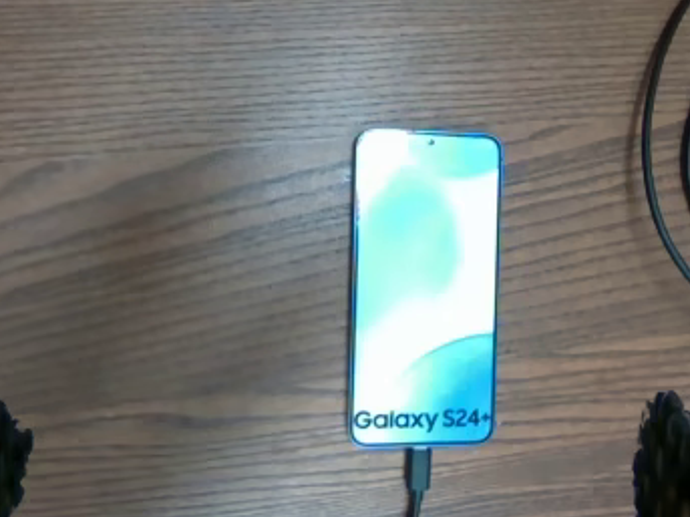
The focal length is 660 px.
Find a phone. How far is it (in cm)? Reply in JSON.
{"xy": [427, 174], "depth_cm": 32.9}
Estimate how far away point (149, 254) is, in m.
0.32
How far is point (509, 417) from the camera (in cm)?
34.4
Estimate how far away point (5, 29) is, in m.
0.31
